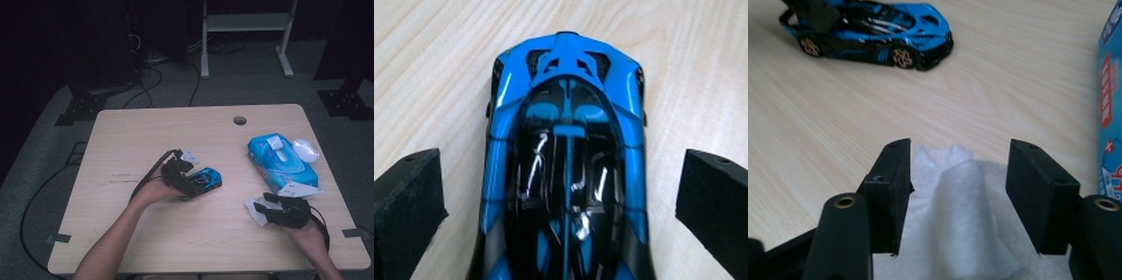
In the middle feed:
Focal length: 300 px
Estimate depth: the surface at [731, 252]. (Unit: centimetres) 8 centimetres
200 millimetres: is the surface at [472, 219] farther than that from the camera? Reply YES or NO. NO
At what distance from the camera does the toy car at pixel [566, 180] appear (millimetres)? 104 millimetres
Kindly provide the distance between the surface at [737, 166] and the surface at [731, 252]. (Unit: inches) 1 inch
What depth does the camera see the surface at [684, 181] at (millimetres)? 97 millimetres
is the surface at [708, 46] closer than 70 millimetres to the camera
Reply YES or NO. NO
